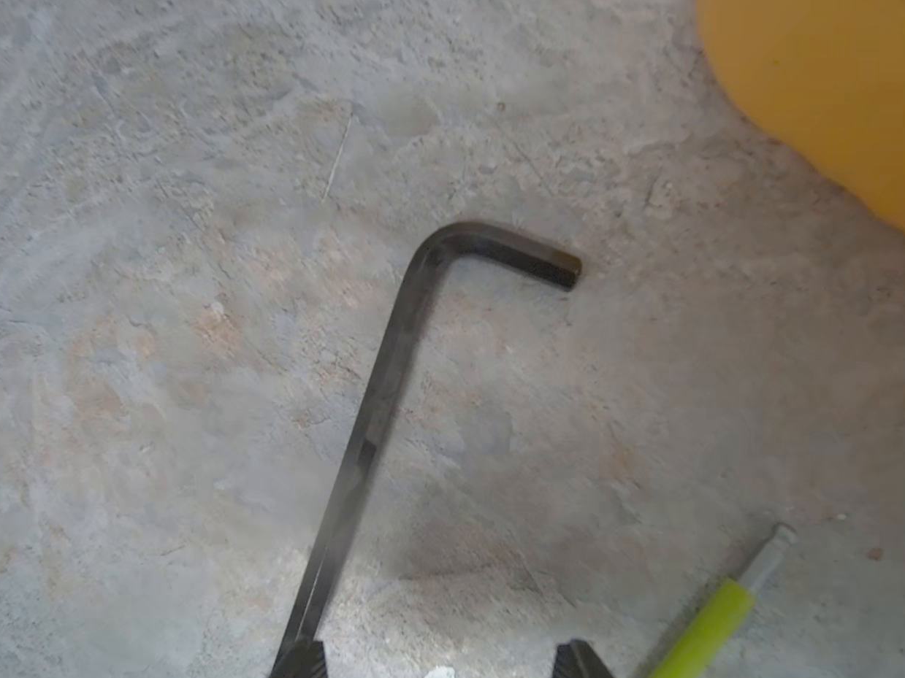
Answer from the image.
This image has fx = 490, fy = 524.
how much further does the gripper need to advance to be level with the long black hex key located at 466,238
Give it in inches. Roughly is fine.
3

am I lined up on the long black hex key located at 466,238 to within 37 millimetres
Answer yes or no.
No.

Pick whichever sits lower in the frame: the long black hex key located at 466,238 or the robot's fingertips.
The robot's fingertips.

